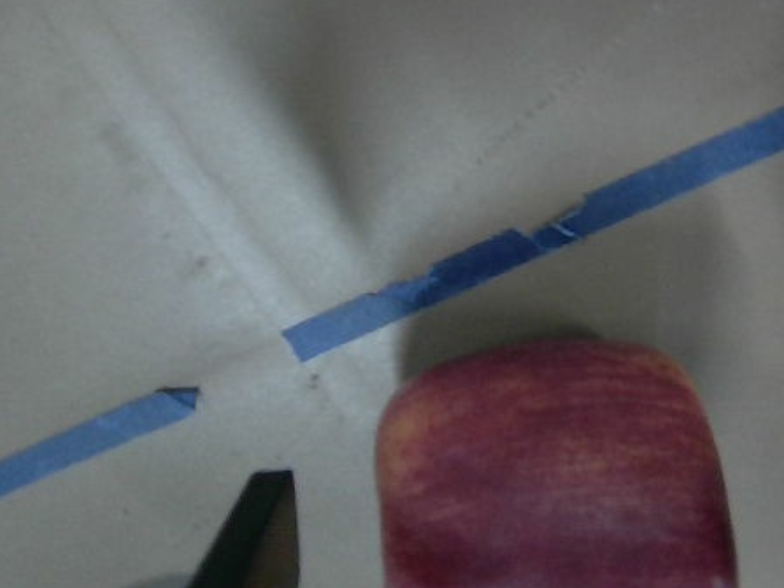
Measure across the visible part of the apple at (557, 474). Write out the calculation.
Real size ≈ 6.7 cm
Edge pixels: (377, 474), (721, 474)
Apparent size = 721 − 377 = 344 px
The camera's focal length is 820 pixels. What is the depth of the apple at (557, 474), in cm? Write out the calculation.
Depth = focal length × real size / apparent size = 820 × 6.7 / 344 = 16.0 cm
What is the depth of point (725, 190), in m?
0.175
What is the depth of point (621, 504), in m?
0.147
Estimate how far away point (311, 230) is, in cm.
17.4
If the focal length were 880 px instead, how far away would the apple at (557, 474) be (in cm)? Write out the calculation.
Depth = focal length × real size / apparent size = 880 × 6.7 / 344 = 17.1 cm
